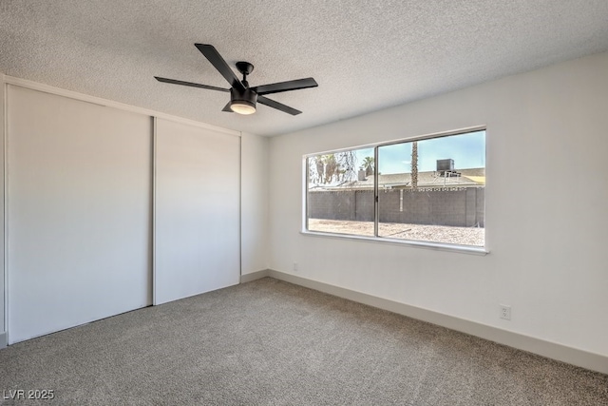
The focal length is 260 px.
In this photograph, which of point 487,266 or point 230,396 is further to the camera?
point 487,266

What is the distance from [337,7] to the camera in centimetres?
155

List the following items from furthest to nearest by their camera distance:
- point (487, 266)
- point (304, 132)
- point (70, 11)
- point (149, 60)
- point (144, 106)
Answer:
1. point (304, 132)
2. point (144, 106)
3. point (487, 266)
4. point (149, 60)
5. point (70, 11)

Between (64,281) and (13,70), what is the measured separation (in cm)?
202

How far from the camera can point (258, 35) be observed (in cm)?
180

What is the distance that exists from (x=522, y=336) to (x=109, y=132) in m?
4.67

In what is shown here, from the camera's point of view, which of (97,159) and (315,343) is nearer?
(315,343)

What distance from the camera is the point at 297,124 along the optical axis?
3812 millimetres

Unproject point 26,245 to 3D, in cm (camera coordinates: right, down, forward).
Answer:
(-267, 41, 248)

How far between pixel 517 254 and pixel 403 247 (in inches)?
41.1

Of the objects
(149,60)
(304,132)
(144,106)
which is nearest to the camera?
(149,60)

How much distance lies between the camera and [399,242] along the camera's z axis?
10.1ft

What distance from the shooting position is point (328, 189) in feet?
13.2

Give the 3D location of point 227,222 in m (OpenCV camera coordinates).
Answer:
(-1.21, 0.30, 4.10)

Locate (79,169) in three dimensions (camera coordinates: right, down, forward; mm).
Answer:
(-2411, -357, 2777)

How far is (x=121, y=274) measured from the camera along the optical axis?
10.1ft

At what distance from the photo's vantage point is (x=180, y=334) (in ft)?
8.45

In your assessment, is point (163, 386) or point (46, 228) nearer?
point (163, 386)

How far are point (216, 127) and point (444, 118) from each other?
121 inches

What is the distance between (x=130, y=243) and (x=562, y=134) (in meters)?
4.50

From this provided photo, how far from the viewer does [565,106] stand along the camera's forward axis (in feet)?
6.99

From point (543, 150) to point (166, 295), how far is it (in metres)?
4.37

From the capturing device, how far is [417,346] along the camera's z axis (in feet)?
7.70
